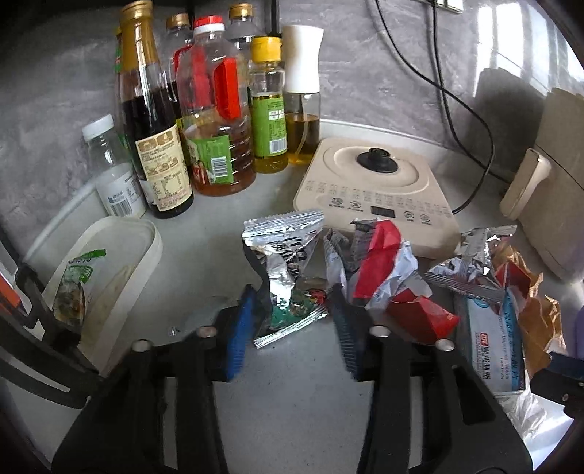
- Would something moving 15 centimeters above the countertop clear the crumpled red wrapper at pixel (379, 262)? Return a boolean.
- true
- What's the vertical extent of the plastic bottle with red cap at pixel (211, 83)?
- 17.3 centimeters
